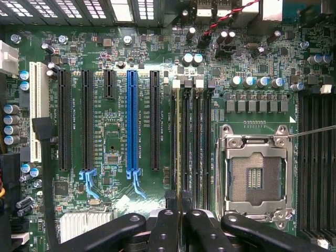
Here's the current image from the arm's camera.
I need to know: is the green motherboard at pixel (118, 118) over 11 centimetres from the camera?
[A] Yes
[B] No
A
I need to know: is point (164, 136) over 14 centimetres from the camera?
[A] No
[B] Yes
B
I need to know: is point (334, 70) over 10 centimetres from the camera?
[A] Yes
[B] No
A
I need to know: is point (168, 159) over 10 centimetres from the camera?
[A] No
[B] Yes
B
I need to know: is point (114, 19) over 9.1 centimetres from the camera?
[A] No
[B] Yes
B
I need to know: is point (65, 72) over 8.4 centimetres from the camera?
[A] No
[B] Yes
B
